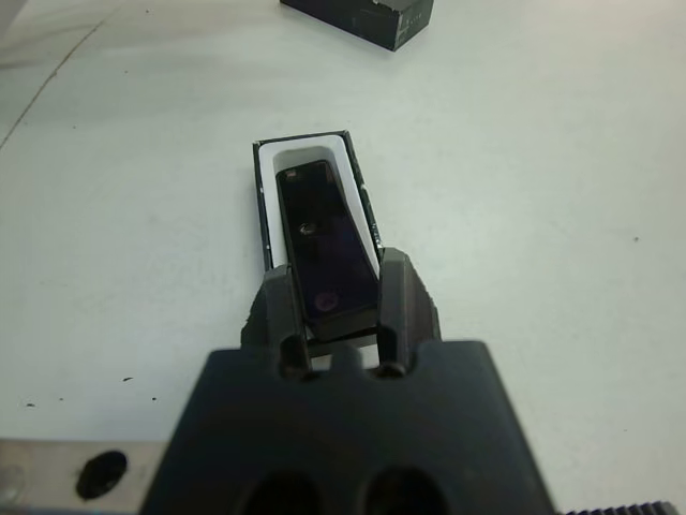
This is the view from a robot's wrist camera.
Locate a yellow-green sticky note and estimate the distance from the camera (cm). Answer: not in frame
For this image, determine the depth of the point at (207,276). Give it in cm. Answer: approximately 14.7 cm
Is the point at (230,222) more than 30 cm from where the picture was taken? Answer: no
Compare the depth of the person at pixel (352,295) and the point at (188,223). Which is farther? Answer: not visible
Can you see the box? Answer: yes
